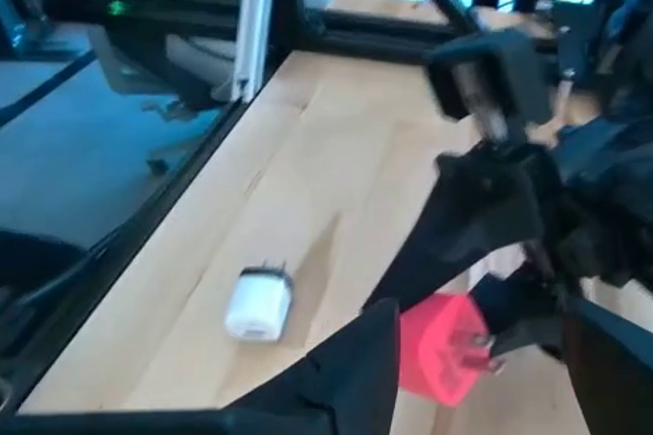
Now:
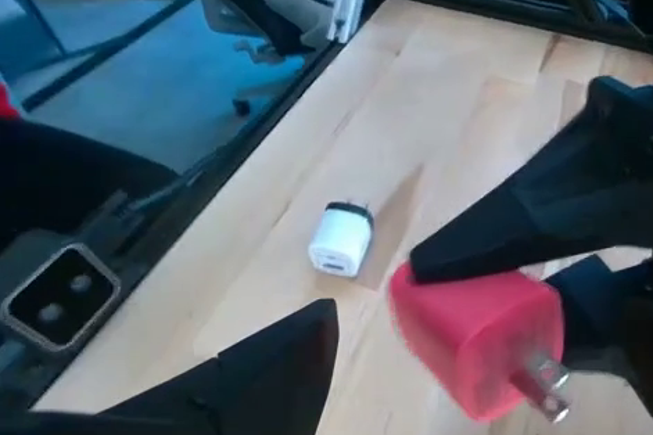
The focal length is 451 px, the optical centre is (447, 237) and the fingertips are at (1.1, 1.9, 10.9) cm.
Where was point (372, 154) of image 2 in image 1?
[285, 212]
